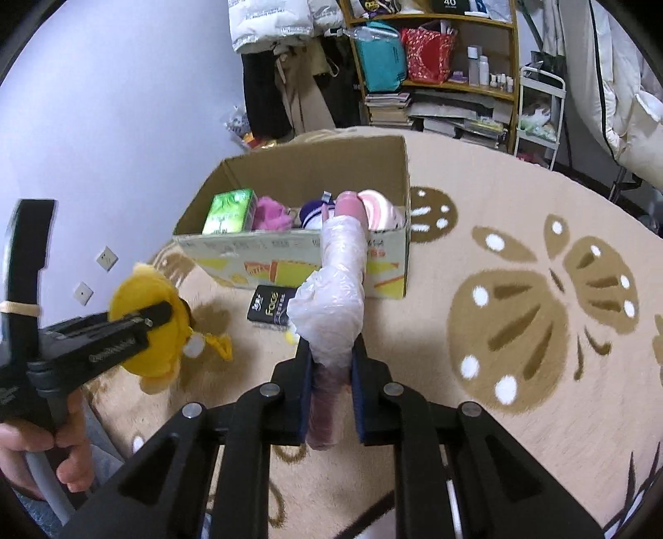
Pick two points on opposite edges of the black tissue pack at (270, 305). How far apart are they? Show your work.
Actual size ≈ 4.6 cm
Edge pixels: (267, 326), (274, 285)
Apparent size = √((274 - 267)² + (326 - 285)²) = 42 px
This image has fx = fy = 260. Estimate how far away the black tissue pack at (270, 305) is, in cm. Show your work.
Distance from the camera = focal length × actual size / apparent size = 260 × 4.6 / 42 = 28.5 cm
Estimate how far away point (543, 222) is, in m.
0.27
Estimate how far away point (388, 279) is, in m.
0.23
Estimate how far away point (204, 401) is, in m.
0.23
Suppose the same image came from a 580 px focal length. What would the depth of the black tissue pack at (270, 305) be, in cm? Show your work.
Distance from the camera = focal length × actual size / apparent size = 580 × 4.6 / 42 = 63.5 cm
